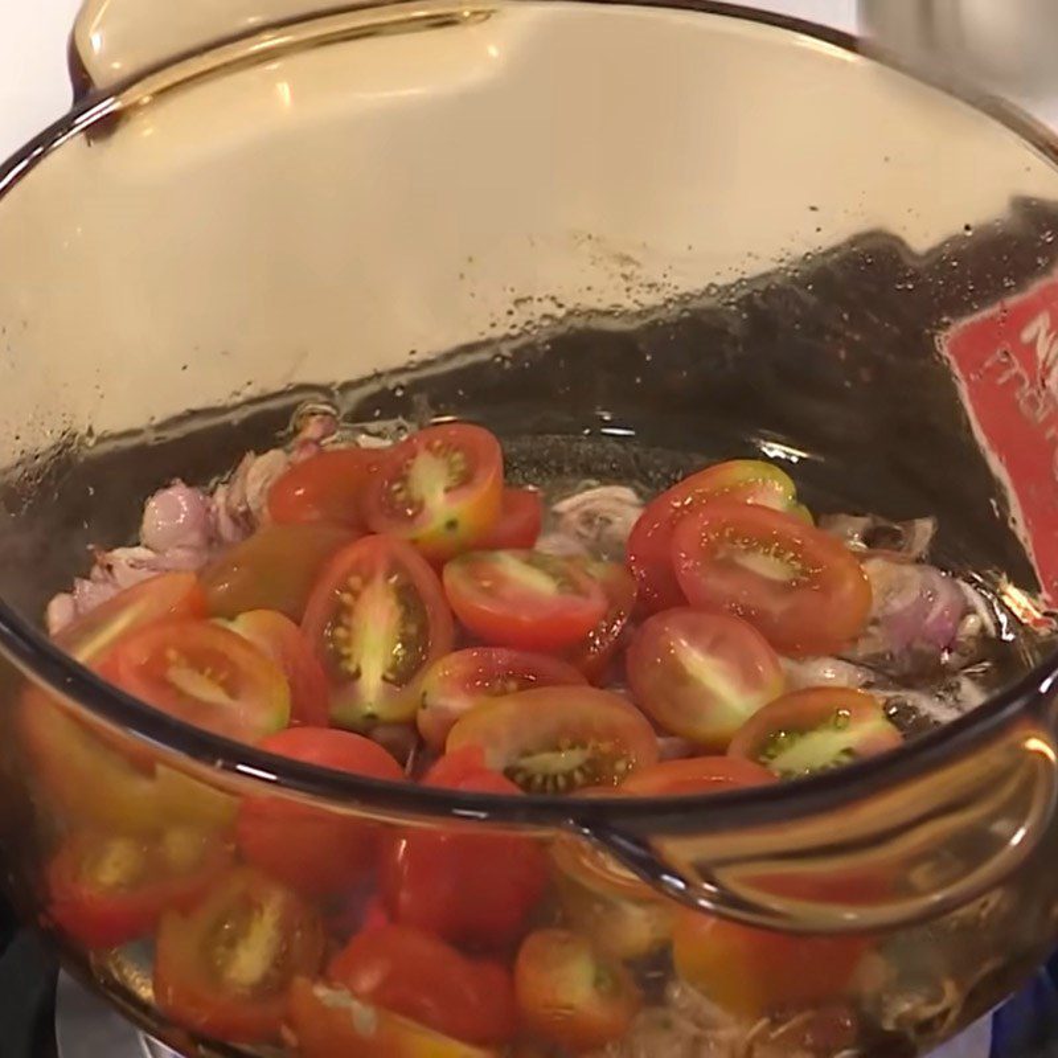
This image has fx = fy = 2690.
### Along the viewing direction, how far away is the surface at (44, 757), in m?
0.423 meters.

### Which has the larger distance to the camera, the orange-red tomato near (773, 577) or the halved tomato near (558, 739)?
The orange-red tomato.

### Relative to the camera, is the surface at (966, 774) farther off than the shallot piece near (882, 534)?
No.

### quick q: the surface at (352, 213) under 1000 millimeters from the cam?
Yes.

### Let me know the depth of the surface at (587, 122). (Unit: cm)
58.5 centimeters.

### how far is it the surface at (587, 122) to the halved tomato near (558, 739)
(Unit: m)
0.182 meters.

